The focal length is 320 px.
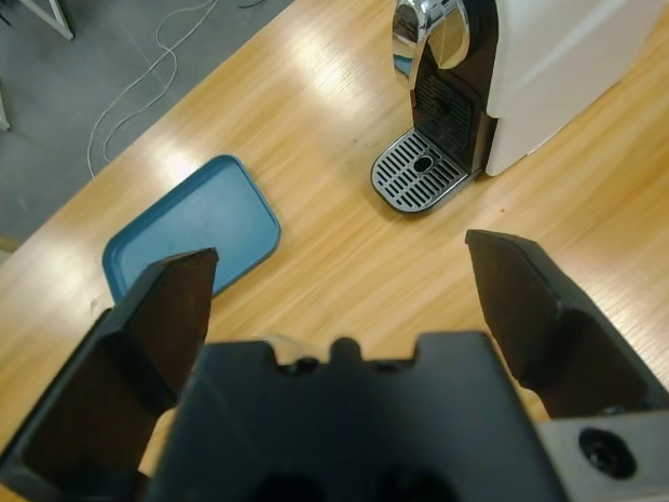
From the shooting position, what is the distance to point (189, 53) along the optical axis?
1.80m

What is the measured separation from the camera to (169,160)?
0.48 metres

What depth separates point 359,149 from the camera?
393mm

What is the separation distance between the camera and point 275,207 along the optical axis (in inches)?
15.92

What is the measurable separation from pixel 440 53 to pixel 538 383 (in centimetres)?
20.3

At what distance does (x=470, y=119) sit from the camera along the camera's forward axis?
255mm

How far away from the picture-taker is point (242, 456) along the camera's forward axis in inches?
1.62

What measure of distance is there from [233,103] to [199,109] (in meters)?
0.06

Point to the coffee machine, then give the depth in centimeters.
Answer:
[553, 56], 21.3 centimeters

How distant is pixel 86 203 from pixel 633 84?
720 mm

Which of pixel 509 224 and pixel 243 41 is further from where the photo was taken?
pixel 243 41

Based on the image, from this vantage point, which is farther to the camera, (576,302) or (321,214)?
(321,214)

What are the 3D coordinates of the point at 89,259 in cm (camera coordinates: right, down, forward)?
(-35.5, 1.3, 47.2)

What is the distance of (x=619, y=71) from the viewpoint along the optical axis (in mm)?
302

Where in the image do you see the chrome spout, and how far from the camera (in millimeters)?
(428,24), 192 millimeters

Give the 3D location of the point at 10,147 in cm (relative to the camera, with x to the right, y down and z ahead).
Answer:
(-211.7, -67.7, 212.3)

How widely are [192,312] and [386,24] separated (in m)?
0.48

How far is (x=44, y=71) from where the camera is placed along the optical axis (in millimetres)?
2260

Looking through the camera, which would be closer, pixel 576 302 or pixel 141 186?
pixel 576 302
